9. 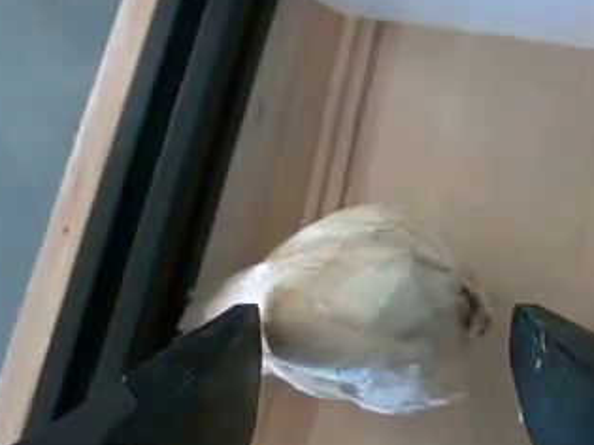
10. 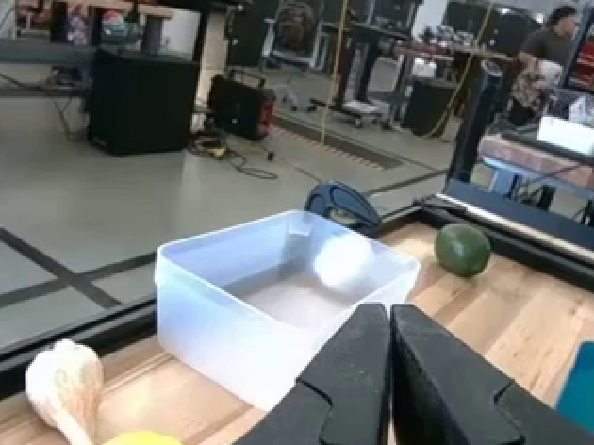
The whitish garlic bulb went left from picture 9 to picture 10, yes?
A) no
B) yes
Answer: B
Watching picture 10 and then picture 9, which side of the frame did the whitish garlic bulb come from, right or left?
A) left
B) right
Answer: A
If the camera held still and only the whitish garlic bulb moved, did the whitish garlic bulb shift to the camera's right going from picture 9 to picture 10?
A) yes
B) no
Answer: B
